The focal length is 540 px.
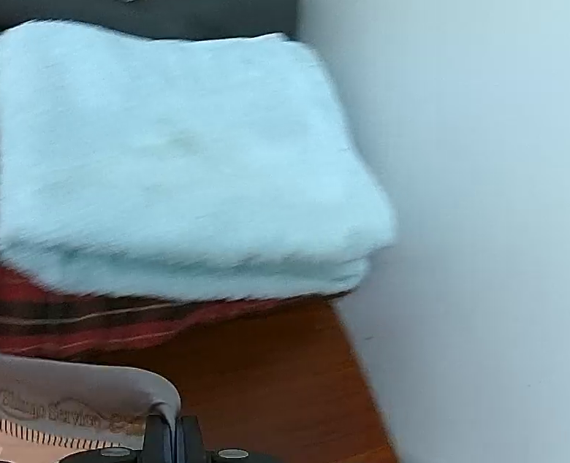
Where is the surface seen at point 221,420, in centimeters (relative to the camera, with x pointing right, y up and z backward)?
(-3.4, -10.7, -29.8)

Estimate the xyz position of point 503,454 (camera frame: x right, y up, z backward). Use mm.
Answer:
(127, -118, -275)

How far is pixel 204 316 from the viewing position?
28.8cm

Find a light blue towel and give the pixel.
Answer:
(179, 154)

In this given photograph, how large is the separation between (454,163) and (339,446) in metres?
0.181

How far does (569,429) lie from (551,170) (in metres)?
0.129

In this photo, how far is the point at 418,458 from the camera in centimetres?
32.2

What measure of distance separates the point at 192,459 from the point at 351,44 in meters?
0.327

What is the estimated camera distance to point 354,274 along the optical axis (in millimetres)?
305

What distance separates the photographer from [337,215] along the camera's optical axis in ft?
0.864

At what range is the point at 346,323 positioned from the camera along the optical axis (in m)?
0.382

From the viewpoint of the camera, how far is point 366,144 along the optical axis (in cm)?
36.1

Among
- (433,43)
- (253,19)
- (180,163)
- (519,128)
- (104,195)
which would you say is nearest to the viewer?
(104,195)

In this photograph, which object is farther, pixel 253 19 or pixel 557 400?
pixel 253 19

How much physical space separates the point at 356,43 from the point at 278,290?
0.187 meters

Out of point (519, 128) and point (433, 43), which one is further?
point (433, 43)

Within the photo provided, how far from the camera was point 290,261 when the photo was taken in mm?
251

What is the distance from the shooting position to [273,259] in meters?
0.243
